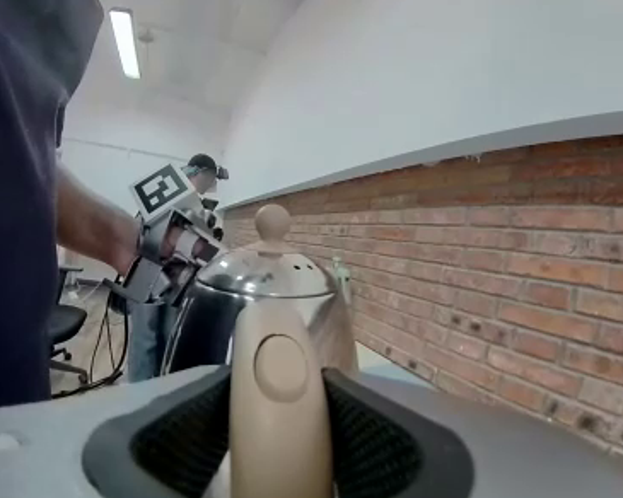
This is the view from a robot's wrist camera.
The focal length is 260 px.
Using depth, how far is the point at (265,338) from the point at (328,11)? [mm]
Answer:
As the crow flies, the point at (265,338) to the point at (328,11) is 1818 millimeters.
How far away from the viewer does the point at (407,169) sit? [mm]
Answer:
Seen from the camera, the point at (407,169) lies at a depth of 869 millimeters.
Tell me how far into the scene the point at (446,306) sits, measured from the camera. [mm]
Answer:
The estimated depth of the point at (446,306) from the camera is 697 millimeters.
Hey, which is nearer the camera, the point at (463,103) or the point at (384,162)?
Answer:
Of the point at (463,103) and the point at (384,162), the camera is closer to the point at (463,103).
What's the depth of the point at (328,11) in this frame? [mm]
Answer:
The image puts the point at (328,11) at a depth of 1207 millimeters.
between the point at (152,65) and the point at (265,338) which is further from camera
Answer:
Of the point at (152,65) and the point at (265,338), the more distant from the viewpoint is the point at (152,65).
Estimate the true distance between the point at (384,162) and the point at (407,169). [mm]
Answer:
The distance of the point at (384,162) from the point at (407,169) is about 113 millimeters.
